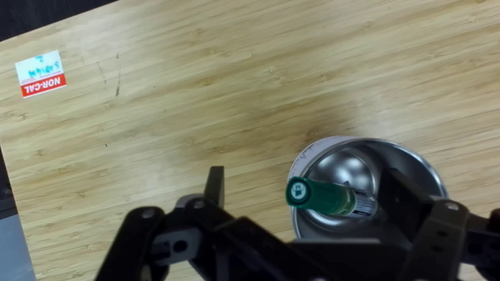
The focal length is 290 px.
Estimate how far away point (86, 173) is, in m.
0.277
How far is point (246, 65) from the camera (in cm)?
25.5
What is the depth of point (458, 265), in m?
0.078
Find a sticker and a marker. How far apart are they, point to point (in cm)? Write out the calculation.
Sticker: pixel (40, 74), depth ≈ 28.0 cm
Marker: pixel (326, 197), depth ≈ 14.9 cm
Offset across the image ≈ 26.2 cm
Depth offset = 28.0 - 14.9 = 13.1 cm
Distance = √(offset across the image² + depth offset²) = √(26.2² + 13.1²) = 29.3 cm
